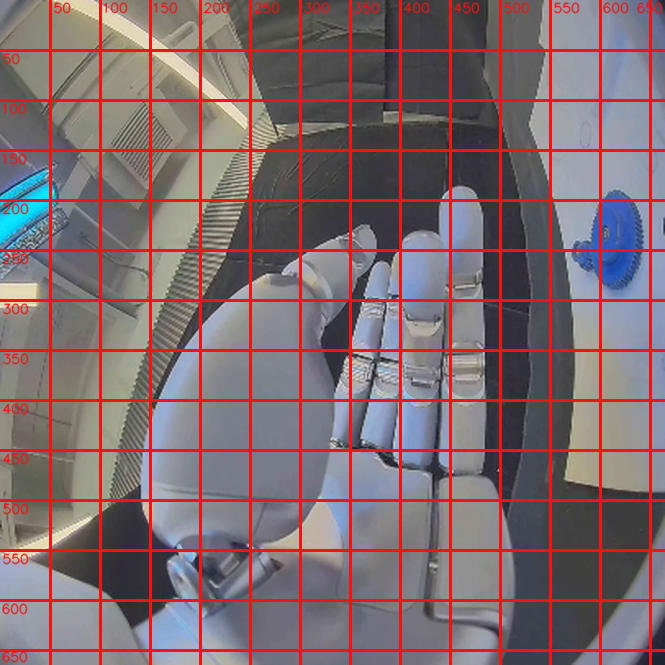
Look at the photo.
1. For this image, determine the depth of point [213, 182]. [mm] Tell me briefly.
Its depth is about 1451 mm.
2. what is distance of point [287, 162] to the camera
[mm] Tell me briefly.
I'd estimate 1161 mm.
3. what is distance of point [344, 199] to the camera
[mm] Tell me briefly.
Depth: 941 mm.
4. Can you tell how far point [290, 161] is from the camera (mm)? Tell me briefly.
About 1152 mm.
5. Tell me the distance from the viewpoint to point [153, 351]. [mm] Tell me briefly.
Around 1133 mm.
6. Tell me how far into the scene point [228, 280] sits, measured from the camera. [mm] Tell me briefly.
It's roughly 1042 mm from the lens.
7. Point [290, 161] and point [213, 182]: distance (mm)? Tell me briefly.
The distance is about 774 mm.
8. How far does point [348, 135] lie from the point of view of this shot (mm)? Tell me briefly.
I'd say 1054 mm.
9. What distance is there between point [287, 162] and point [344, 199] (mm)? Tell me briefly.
I'd say 510 mm.
